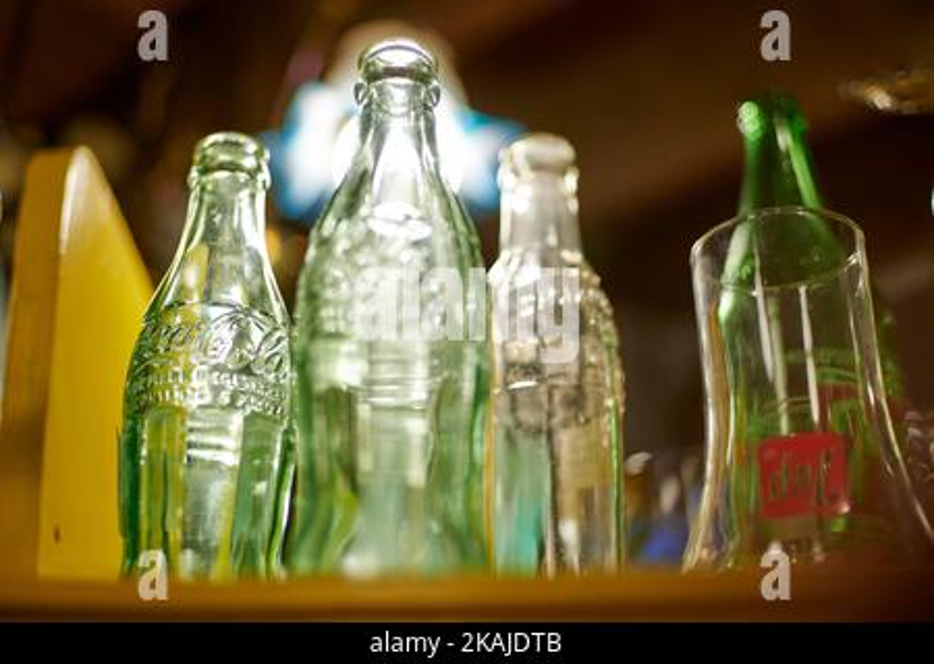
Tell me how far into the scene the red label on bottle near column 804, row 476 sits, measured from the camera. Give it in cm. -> 66 centimetres
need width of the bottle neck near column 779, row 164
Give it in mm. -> 30 millimetres
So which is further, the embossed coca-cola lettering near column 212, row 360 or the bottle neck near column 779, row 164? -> the bottle neck
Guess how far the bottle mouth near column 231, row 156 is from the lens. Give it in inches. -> 30 inches
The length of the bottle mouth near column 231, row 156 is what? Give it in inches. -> 1 inch
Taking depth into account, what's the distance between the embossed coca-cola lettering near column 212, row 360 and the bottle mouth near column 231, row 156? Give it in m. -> 0.09 metres
